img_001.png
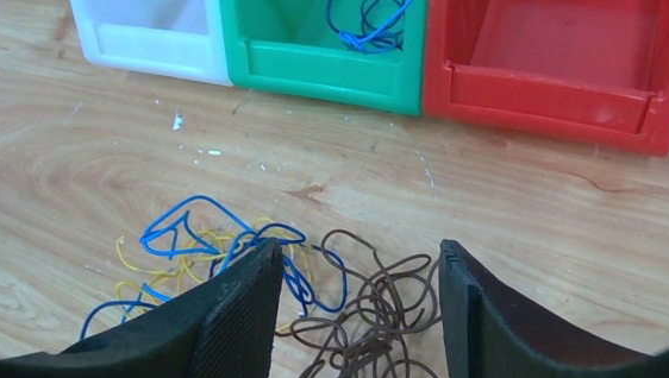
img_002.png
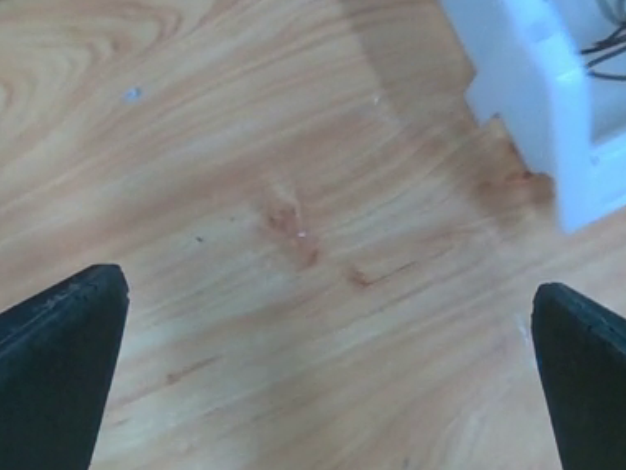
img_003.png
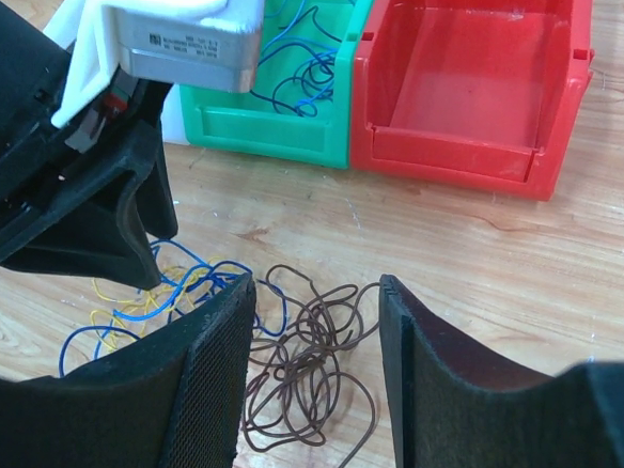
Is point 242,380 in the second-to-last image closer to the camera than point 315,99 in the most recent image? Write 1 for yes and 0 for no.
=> 1
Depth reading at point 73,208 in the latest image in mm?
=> 177 mm
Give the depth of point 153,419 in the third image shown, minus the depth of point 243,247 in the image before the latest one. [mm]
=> -200 mm
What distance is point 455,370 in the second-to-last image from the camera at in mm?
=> 261 mm
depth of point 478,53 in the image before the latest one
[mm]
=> 266 mm
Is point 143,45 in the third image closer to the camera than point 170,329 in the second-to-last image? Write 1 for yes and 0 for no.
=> 1
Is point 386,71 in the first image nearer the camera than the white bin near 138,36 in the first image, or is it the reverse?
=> Point 386,71 in the first image
